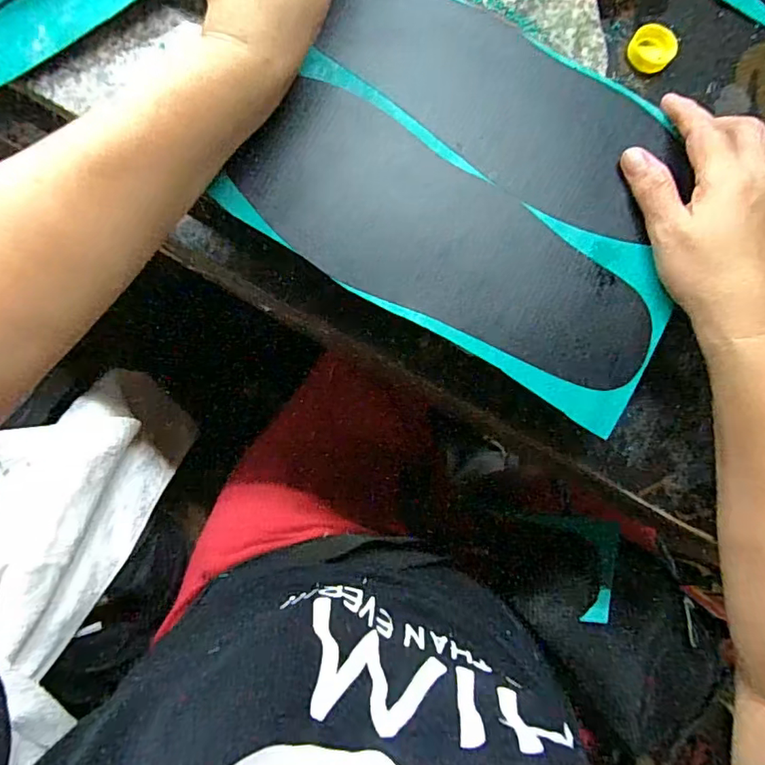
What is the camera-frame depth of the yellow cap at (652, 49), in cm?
37.7
